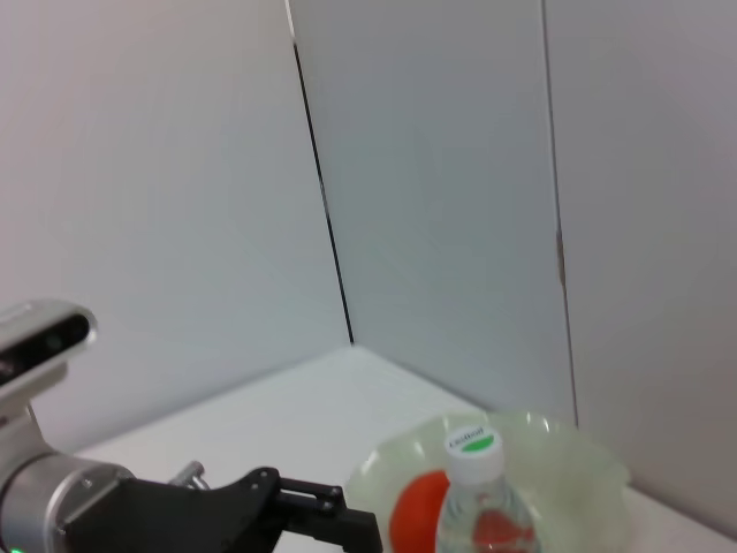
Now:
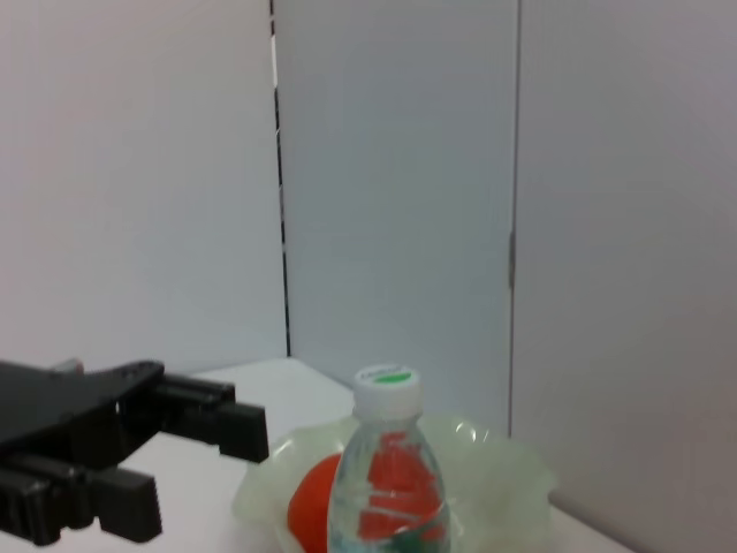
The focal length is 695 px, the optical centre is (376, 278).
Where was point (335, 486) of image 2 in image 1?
[439, 537]
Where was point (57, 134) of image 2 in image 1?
[108, 180]
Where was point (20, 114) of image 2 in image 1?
[71, 168]
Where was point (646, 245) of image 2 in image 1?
[692, 251]
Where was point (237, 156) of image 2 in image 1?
[276, 167]
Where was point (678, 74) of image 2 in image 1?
[708, 91]
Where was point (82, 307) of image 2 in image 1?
[159, 333]
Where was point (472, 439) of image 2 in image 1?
[545, 431]
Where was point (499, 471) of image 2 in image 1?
[572, 462]
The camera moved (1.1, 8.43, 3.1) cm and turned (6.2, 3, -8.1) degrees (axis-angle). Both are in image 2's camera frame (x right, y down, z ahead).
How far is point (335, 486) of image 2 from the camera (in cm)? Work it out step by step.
Match in image 1: (439, 537)
Lens distortion: small
Corrected for the turn = (439, 537) rotated by (-6.2, -3, 8.1) degrees = (360, 630)
Shift in y = 630 − 486 = 144 px
Pixels from centre = 630 − 278 = 352 px
Depth = (focal length × move down − pixels from centre × move ahead) ÷ shift = (695 × 8.43 − 352 × 3.1) ÷ 144 = (5858.85 − 1091.2) ÷ 144 = 4767.65 ÷ 144 = 33.1 cm
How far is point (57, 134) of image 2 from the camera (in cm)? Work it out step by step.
Match in image 1: (108, 180)
Lens distortion: small
Corrected for the turn = (108, 180) rotated by (-6.2, -3, 8.1) degrees = (80, 215)
Shift in y = 215 − 134 = 81 px
Pixels from centre = 215 − 278 = -63 px
Depth = (focal length × move down − pixels from centre × move ahead) ÷ shift = (695 × 8.43 − (-63) × 3.1) ÷ 81 = (5858.85 − (-195.3)) ÷ 81 = 6054.15 ÷ 81 = 74.7 cm
